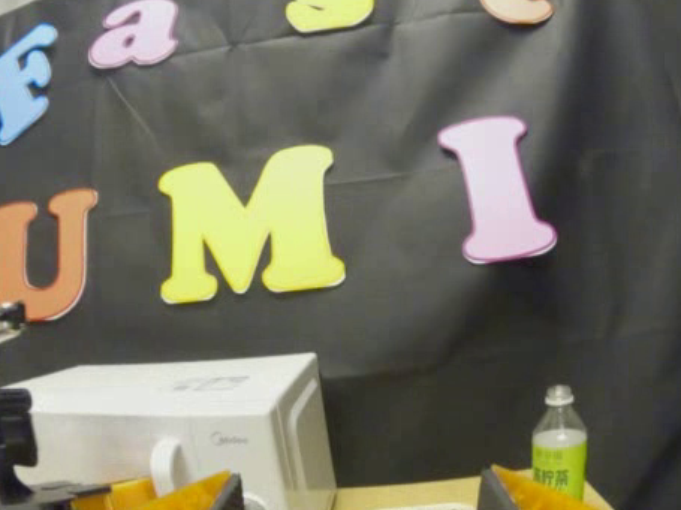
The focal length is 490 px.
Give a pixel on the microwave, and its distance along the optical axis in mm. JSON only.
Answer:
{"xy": [199, 428], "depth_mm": 409}

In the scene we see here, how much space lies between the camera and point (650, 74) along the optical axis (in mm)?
820

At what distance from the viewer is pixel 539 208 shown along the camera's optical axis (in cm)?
83.4

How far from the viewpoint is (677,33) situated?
717 millimetres

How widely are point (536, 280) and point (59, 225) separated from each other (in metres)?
0.975

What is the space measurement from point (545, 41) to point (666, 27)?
300 mm

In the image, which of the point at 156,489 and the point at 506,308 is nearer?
the point at 156,489

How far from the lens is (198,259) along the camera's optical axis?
89.3 cm

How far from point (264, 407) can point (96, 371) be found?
378 mm

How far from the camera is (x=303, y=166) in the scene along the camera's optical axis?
0.897 meters

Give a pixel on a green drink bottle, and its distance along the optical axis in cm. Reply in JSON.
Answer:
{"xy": [559, 444], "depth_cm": 45.2}

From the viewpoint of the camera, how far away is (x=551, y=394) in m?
0.491

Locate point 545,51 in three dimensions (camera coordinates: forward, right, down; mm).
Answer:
(853, 421, -488)

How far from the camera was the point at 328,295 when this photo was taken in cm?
86.4

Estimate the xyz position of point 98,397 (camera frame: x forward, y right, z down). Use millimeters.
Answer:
(476, -278, 179)

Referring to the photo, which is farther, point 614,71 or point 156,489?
point 614,71

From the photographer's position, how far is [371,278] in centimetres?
85.7

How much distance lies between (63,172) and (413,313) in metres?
0.817

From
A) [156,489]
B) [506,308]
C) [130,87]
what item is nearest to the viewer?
[156,489]
